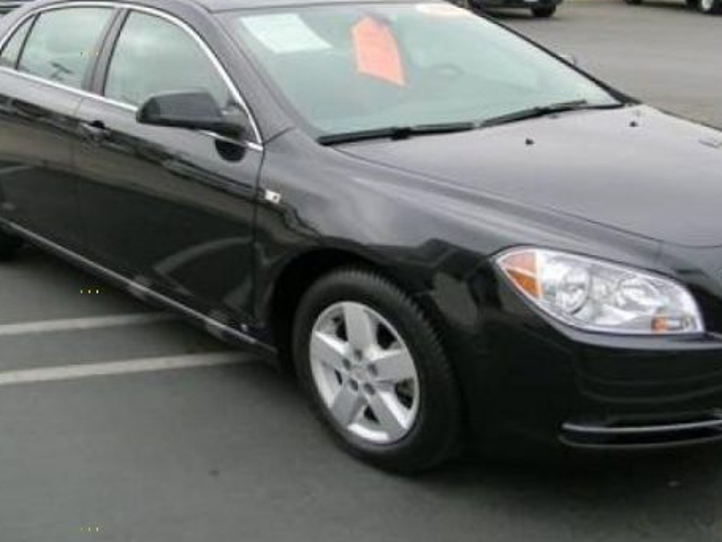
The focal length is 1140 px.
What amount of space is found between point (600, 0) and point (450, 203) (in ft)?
97.0

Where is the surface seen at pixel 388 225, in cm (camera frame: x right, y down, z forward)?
(9, -14, 366)

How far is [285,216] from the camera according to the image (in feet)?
13.1

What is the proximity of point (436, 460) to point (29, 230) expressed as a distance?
9.49 ft

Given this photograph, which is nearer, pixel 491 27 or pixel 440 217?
pixel 440 217

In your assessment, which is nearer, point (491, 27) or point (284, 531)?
point (284, 531)

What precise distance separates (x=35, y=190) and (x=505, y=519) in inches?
120

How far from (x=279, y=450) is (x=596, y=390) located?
1.27 metres

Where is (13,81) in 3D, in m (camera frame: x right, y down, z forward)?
(-1.74, -0.95, 5.76)

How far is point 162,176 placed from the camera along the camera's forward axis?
4.59 meters

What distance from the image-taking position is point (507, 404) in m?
3.44

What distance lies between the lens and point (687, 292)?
330 cm

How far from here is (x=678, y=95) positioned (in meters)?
12.8

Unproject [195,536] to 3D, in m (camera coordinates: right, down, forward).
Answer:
(-0.50, 0.80, 3.51)

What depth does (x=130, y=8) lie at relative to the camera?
5.12m

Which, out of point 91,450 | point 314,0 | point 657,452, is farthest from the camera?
point 314,0

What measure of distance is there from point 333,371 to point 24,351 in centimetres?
177

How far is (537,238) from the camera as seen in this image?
3406 mm

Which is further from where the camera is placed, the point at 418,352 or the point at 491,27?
the point at 491,27

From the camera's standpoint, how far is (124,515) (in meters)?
3.65

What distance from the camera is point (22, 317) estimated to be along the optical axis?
5503 mm

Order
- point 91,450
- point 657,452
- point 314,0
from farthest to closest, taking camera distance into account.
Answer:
point 314,0 > point 91,450 > point 657,452

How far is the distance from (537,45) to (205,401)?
236 centimetres
